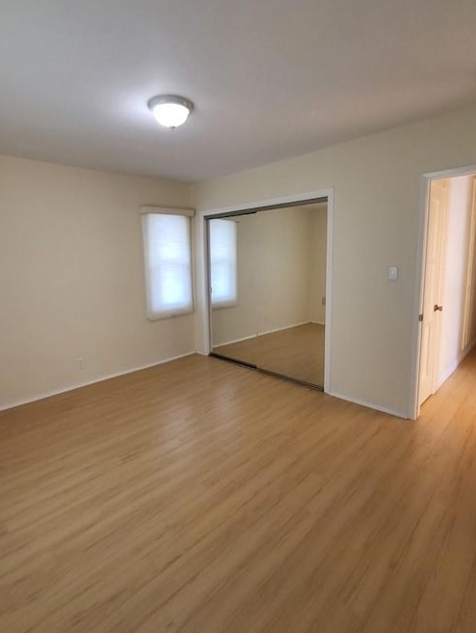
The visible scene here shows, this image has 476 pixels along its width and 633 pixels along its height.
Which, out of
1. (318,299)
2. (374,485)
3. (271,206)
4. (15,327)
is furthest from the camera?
(318,299)

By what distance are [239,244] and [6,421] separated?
3786mm

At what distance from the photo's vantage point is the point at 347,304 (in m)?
3.21

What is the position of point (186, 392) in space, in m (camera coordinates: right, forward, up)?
(-0.61, 3.55, -0.83)

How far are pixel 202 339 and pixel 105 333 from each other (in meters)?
1.53

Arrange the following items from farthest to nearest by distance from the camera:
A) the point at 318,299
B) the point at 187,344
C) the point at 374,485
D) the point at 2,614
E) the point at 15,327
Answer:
the point at 318,299, the point at 187,344, the point at 15,327, the point at 374,485, the point at 2,614

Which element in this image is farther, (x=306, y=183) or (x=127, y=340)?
(x=127, y=340)

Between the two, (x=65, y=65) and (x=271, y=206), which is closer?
(x=65, y=65)

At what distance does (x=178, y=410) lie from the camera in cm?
314

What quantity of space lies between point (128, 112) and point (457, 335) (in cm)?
451

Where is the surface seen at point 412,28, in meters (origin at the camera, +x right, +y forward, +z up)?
(0.81, 1.41, 1.36)

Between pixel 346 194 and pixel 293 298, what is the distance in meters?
3.39

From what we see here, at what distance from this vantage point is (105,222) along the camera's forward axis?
11.7 ft

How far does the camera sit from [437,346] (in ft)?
11.4

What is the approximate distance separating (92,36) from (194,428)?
2.78 m

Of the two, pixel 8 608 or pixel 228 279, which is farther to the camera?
pixel 228 279

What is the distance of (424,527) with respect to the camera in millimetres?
1933

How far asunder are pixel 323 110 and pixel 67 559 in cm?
320

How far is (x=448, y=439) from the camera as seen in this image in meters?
2.76

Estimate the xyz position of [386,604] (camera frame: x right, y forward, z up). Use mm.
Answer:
(626, 1531, -1232)

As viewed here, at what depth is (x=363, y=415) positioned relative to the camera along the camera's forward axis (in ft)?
10.1

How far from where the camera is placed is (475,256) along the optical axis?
4692 mm

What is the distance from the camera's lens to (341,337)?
330 cm
